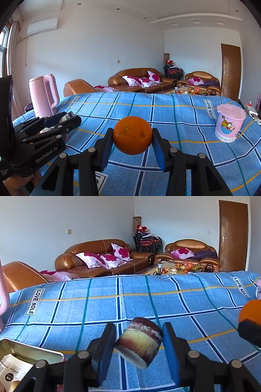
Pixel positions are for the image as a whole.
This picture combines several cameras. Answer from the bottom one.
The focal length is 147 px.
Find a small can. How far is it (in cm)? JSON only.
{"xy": [139, 345], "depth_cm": 9.9}
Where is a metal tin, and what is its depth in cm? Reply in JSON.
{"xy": [30, 349], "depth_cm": 15.7}
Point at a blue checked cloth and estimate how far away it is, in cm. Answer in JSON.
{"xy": [99, 307], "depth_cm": 32.5}
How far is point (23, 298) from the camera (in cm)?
32.7
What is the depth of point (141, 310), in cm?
32.0
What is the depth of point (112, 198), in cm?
322.9
